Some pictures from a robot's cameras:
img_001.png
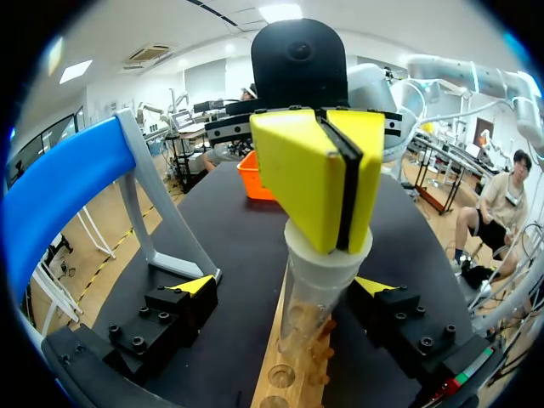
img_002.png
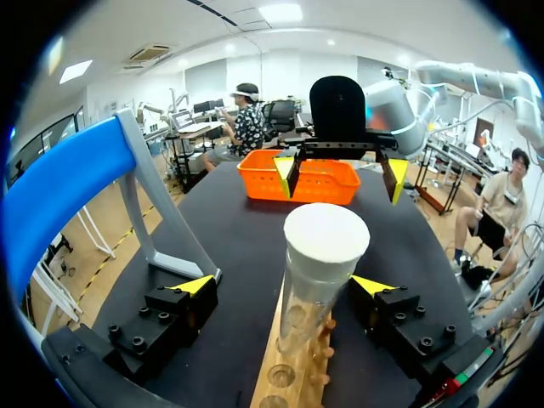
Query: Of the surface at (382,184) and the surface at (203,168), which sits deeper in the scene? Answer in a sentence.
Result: The surface at (203,168) is deeper.
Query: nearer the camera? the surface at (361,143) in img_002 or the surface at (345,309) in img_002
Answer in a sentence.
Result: The surface at (361,143) in img_002 sits closer.
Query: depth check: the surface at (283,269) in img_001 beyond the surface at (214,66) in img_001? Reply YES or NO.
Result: NO
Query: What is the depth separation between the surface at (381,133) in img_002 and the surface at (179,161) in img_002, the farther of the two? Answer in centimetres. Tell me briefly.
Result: 200.1 centimeters farther.
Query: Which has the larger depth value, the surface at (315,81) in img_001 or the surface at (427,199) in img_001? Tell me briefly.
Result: The surface at (427,199) in img_001, I'd say.
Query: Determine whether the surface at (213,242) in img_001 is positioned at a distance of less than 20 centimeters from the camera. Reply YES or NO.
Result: NO
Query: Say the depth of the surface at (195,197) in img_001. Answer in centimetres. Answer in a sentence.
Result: The depth is 47.5 centimeters.
